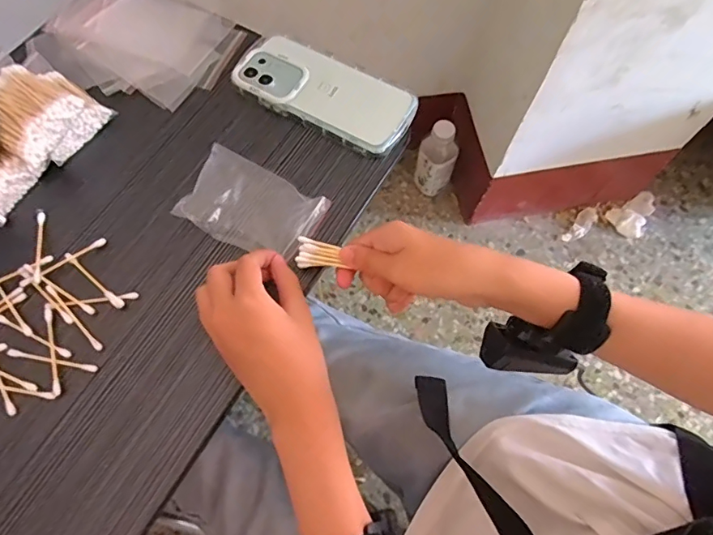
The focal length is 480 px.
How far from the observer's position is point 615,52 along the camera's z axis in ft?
1.942

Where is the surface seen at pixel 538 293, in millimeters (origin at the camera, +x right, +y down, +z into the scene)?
(120, 17, 318)

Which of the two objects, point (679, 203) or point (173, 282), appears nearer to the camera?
point (173, 282)

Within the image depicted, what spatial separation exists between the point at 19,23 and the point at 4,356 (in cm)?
52.4

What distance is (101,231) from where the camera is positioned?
16.01 inches

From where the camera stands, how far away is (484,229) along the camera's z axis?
957 millimetres

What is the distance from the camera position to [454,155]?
34.00 inches

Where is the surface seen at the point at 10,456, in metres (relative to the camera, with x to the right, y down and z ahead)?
(-0.243, 0.133, 0.341)

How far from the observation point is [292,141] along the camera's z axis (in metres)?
0.439

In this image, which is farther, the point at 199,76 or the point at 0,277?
the point at 199,76

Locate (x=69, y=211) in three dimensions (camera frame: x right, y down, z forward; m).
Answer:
(-0.244, -0.047, 0.412)

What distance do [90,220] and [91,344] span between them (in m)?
0.110

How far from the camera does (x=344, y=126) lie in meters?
0.436

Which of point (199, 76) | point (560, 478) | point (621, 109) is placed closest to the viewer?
point (560, 478)

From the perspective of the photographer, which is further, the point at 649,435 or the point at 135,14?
the point at 135,14

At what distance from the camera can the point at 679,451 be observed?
386 millimetres

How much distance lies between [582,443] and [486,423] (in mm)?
81

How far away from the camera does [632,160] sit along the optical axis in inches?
35.19

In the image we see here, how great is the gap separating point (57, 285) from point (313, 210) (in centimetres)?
21.1

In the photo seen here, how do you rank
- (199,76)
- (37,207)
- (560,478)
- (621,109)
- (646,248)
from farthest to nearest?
(646,248), (621,109), (199,76), (37,207), (560,478)

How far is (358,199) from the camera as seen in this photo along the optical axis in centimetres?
43.4

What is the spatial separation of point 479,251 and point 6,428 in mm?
358

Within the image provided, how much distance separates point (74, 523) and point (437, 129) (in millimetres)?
725
